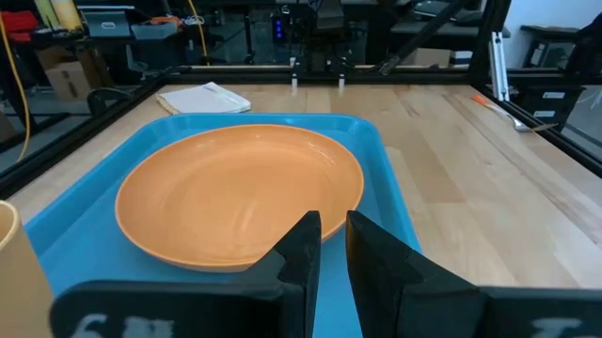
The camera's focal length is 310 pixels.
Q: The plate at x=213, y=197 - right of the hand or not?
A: No.
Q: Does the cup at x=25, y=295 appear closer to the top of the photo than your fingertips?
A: No.
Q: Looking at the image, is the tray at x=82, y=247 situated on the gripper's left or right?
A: Left.
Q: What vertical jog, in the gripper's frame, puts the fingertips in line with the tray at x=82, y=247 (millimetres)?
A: 109 millimetres down.
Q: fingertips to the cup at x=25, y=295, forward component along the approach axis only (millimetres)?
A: Around 29 millimetres.
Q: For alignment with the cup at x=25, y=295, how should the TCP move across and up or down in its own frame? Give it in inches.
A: 6.1 inches to the left; 2.3 inches down.
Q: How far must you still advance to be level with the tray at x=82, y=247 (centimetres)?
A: Around 14.7 centimetres.
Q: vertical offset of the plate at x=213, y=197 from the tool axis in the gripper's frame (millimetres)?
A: 90 millimetres down.
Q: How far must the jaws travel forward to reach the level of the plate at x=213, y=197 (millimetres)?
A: Around 219 millimetres.
